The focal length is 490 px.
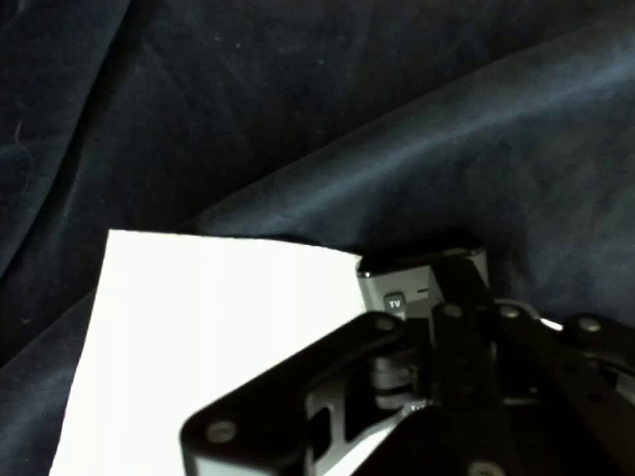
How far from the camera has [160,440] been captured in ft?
0.677

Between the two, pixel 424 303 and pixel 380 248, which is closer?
pixel 424 303

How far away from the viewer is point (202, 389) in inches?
7.97

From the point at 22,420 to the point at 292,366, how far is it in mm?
145

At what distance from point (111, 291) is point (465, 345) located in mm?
130

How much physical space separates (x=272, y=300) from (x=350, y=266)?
0.114 feet

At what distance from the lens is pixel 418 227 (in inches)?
7.93

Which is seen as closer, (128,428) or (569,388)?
(569,388)

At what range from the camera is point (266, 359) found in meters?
0.203

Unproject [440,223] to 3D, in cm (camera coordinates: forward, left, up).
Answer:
(20.1, -5.2, 0.6)

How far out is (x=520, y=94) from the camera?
0.579ft

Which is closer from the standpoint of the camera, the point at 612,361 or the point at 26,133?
the point at 612,361

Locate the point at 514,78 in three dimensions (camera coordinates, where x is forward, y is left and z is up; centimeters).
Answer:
(17.5, -7.3, 5.9)

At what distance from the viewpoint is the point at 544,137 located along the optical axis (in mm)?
195

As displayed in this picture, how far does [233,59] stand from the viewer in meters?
0.192

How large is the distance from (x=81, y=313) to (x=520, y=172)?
0.587 ft

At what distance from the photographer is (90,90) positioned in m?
0.190
